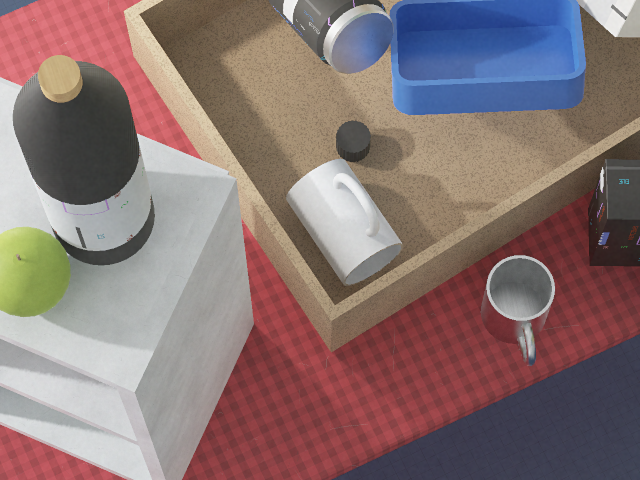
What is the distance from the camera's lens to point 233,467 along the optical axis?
2202mm

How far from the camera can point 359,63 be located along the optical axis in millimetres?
2194

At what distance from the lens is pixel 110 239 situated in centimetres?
173.8

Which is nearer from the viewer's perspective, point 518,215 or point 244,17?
point 518,215

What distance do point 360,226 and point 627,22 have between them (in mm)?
344

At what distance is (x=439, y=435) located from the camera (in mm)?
3115

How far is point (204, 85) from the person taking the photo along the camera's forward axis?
233.1cm

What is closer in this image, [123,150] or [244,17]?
[123,150]

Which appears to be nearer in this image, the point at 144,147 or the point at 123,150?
the point at 123,150

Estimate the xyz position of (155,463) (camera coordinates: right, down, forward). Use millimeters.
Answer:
(-157, 213, 2035)

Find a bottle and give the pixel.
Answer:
(85, 160)

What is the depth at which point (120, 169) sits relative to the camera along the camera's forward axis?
161.9cm

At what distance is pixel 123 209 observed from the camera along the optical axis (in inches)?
66.63

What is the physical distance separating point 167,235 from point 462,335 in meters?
0.53

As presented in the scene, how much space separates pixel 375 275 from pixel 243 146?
0.20 meters

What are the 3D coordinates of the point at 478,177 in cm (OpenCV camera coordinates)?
(17.0, -6.7, 229.6)

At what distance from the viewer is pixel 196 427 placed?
7.064 feet

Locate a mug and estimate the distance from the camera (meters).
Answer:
(518, 302), 2.251 meters

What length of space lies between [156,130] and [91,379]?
16.26 inches
